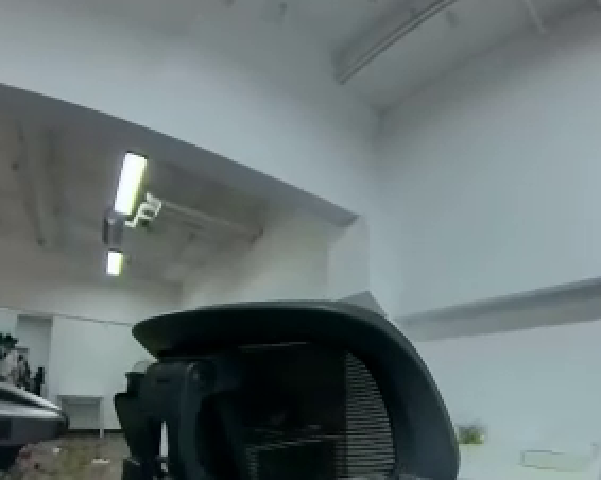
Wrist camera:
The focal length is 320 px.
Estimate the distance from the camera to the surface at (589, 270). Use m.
0.96 metres
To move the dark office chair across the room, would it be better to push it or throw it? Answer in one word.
Push
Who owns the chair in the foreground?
Can't tell from the photo
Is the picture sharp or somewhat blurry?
It is somewhat blurry, with little fine detail visible.
